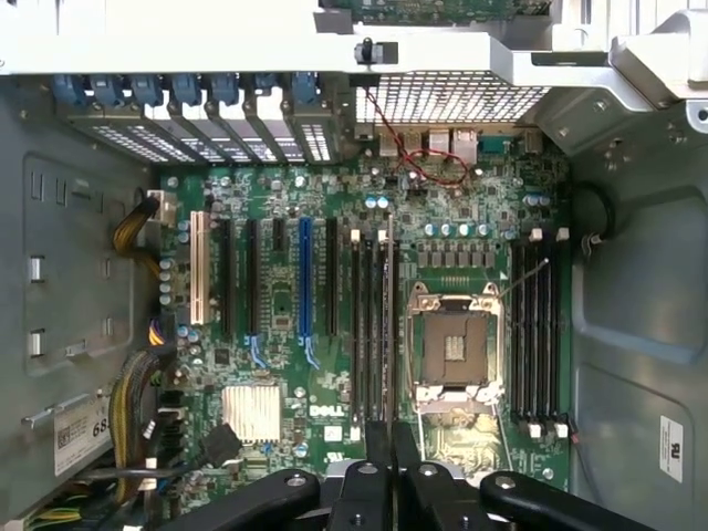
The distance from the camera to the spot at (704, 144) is 19.9 centimetres.
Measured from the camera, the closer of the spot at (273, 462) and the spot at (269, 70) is the spot at (269, 70).
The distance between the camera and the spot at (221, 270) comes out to 33.7 centimetres.
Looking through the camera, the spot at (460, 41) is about 19.0 centimetres away.
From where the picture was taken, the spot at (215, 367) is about 34.5 centimetres away.
